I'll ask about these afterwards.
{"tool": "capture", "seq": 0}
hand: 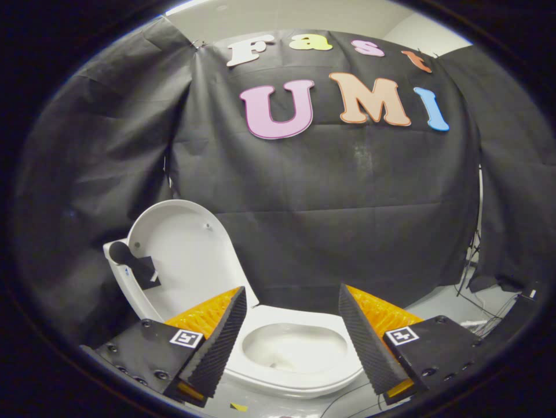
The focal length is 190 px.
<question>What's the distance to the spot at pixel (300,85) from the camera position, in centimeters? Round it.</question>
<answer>61</answer>
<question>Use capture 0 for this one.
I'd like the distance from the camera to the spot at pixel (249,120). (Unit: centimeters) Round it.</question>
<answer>68</answer>
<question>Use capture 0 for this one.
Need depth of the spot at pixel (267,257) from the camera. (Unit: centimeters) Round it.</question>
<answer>73</answer>
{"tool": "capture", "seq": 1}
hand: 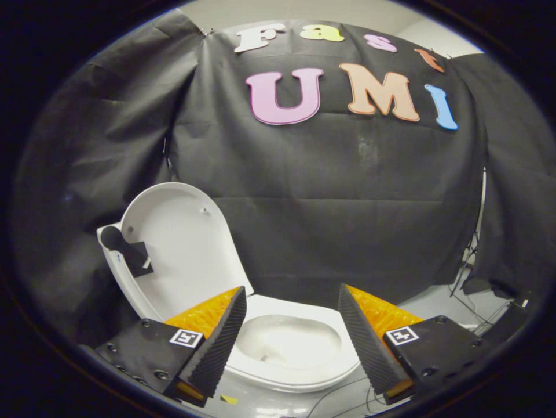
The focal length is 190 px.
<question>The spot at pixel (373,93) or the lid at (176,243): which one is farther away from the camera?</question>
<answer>spot at pixel (373,93)</answer>
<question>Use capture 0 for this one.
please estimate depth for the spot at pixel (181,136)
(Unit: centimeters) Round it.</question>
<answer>72</answer>
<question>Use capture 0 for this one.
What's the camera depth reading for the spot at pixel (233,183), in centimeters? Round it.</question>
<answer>72</answer>
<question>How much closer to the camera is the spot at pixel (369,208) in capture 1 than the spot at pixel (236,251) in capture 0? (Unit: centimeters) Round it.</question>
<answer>12</answer>
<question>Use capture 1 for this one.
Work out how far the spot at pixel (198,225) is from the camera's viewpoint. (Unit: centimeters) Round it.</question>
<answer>47</answer>
